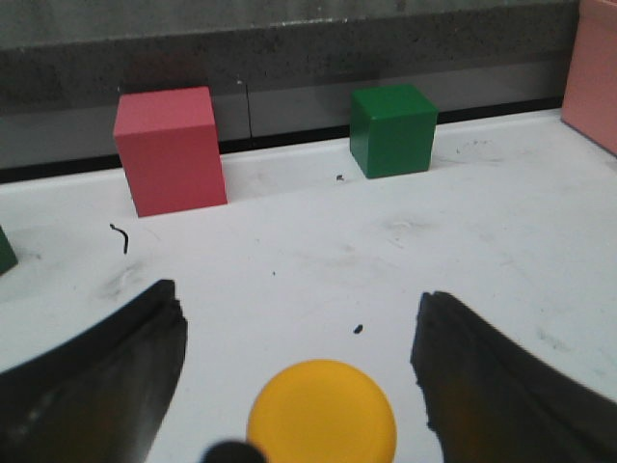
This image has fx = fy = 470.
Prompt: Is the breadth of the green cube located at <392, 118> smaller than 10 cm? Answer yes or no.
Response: Yes.

